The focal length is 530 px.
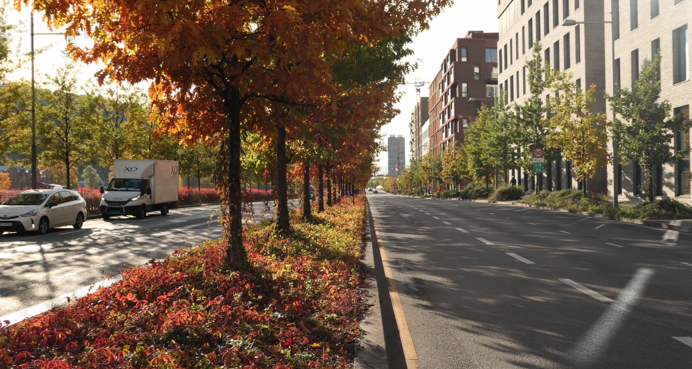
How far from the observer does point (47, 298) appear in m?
7.48

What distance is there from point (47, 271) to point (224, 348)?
6957 millimetres

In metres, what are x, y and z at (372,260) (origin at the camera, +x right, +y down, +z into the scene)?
(0.56, 1.61, 11.24)

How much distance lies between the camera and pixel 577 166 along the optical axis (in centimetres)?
3161

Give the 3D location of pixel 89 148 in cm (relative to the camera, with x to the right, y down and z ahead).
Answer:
(-1485, -206, 3073)

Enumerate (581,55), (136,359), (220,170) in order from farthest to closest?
(581,55)
(220,170)
(136,359)

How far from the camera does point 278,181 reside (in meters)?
14.1

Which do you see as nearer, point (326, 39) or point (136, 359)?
point (136, 359)

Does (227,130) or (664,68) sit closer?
(227,130)

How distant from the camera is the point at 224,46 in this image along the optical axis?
673cm

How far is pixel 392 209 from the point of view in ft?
132

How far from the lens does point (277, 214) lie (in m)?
14.8

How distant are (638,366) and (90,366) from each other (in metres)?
4.46

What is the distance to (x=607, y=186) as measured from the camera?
36594 mm

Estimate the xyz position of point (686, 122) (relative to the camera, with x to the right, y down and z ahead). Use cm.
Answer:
(1597, -292, 2492)

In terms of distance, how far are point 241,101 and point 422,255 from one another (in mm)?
6606

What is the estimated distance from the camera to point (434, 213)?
31688 millimetres

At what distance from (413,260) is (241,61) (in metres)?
6.24

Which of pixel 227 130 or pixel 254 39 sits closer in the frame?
pixel 254 39

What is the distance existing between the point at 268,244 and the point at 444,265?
3.62 m

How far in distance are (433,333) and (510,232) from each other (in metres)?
13.1

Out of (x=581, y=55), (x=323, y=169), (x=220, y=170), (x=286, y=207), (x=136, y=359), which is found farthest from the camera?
(x=581, y=55)

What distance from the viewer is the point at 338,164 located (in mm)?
23797
